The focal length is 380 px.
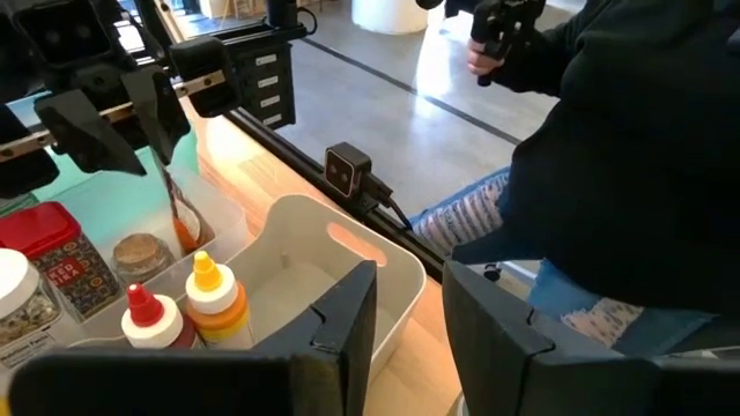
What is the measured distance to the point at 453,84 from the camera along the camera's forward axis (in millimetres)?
2601

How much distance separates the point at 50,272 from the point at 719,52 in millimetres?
558

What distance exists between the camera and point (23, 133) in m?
0.245

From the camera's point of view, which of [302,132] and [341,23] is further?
[341,23]

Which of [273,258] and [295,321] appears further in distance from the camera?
[273,258]

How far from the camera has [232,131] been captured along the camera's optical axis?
1.678ft

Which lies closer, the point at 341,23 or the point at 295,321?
the point at 295,321

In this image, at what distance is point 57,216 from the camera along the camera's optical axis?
0.265 meters

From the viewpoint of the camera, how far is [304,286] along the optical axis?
334 mm

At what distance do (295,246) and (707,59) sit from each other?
1.310 ft

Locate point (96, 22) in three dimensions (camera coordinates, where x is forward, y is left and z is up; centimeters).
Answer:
(24.9, 18.7, 12.8)

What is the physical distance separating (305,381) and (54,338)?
26.6cm

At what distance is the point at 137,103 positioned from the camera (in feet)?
0.838

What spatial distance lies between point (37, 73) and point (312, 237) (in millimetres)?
220

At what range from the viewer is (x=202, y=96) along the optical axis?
1.062 ft

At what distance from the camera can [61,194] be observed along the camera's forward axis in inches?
11.64

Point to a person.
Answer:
(624, 150)

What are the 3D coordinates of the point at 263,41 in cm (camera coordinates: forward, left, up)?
(71.1, 21.1, 32.7)
